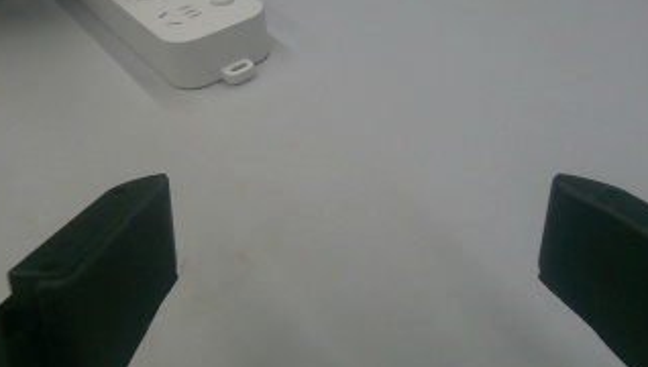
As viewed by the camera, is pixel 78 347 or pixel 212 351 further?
pixel 212 351

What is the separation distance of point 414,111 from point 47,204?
0.607ft

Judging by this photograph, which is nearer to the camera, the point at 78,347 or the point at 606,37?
the point at 78,347

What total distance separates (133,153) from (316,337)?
12.9 centimetres

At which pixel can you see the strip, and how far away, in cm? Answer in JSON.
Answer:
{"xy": [166, 9], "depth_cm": 25.3}

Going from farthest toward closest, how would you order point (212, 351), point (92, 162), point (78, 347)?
point (92, 162), point (212, 351), point (78, 347)

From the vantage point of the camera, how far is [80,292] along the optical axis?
0.061 m

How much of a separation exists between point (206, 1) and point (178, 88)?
2.28 inches

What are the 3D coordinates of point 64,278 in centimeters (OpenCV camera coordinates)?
(-3.6, 1.3, 5.9)

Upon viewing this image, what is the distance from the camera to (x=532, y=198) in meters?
0.200

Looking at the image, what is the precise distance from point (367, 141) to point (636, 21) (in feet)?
0.761

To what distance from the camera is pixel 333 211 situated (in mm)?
193

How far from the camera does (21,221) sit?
18.6 centimetres

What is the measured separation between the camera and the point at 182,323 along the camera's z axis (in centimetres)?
15.8

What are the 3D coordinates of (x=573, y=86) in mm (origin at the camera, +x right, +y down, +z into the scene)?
(143, -56, 257)

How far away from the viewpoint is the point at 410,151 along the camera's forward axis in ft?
0.718

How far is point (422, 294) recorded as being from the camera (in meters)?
0.168

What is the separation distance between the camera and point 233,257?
0.580 feet
